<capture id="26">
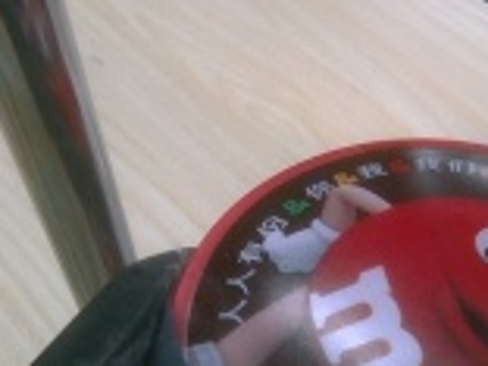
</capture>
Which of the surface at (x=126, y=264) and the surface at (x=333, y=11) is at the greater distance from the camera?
Given the surface at (x=126, y=264) and the surface at (x=333, y=11), the farther one from the lens is the surface at (x=333, y=11).
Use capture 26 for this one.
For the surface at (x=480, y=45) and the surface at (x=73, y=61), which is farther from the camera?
Of the surface at (x=480, y=45) and the surface at (x=73, y=61), the one farther from the camera is the surface at (x=480, y=45).
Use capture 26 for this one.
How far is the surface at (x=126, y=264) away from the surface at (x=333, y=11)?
The distance of the surface at (x=126, y=264) from the surface at (x=333, y=11) is about 322 millimeters.
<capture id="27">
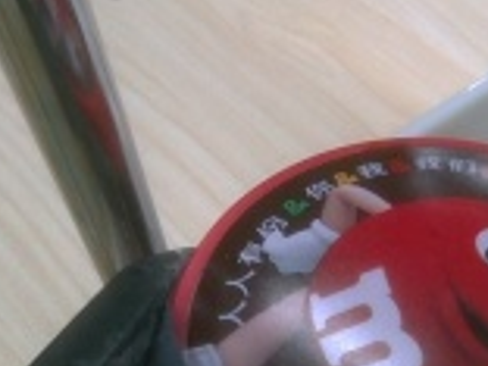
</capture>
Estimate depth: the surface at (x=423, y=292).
From the lens, the surface at (x=423, y=292) is about 77 millimeters away.
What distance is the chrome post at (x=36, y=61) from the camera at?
Seen from the camera, the chrome post at (x=36, y=61) lies at a depth of 85 millimeters.
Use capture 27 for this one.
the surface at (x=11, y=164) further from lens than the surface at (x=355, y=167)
yes
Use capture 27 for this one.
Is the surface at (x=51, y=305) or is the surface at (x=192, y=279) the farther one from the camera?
From the camera's viewpoint, the farther of the surface at (x=51, y=305) and the surface at (x=192, y=279) is the surface at (x=51, y=305).
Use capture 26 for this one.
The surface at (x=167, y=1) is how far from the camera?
The distance from the camera to the surface at (x=167, y=1) comes out to 403 millimeters.
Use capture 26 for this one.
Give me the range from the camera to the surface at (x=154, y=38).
The distance from the camera to the surface at (x=154, y=38) is 377 millimeters.
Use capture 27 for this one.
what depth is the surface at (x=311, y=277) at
The surface at (x=311, y=277) has a depth from the camera of 81 millimeters.
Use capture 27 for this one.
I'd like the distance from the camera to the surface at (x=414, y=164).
Relative to the camera, the surface at (x=414, y=164) sits at a depth of 92 millimeters.
